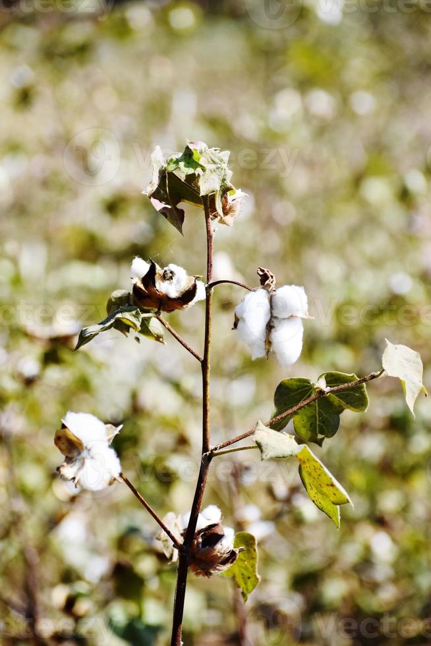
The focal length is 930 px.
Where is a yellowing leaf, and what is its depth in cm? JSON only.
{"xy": [321, 485], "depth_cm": 70.1}
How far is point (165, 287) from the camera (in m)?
0.706
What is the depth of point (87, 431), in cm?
72.6
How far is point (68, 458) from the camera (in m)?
0.728
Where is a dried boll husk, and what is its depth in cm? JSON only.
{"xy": [161, 290], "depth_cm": 70.6}
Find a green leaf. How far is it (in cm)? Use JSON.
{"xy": [319, 409], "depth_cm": 74.8}
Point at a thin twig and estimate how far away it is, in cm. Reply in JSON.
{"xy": [298, 408], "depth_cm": 71.1}
